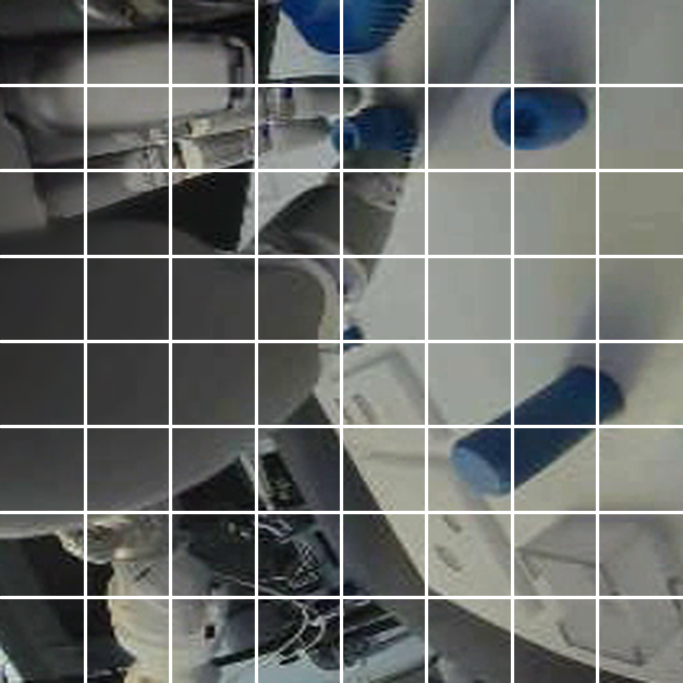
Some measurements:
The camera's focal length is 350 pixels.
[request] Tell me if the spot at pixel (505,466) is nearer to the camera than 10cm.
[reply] yes
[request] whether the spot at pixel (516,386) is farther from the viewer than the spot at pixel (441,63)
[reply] yes
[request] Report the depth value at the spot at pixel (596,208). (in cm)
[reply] The spot at pixel (596,208) sits about 7.0cm away.
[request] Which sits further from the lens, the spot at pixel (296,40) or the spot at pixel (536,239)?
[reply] The spot at pixel (296,40) is further away.
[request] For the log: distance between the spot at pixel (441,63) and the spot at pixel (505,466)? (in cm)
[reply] Somewhere around 11.1cm.
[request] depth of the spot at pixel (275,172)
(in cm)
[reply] I'd estimate 20.7cm.
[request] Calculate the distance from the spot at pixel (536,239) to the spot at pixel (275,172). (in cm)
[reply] Roughly 16.5cm.
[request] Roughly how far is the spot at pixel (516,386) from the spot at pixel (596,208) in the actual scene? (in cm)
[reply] That's roughly 6.8cm.
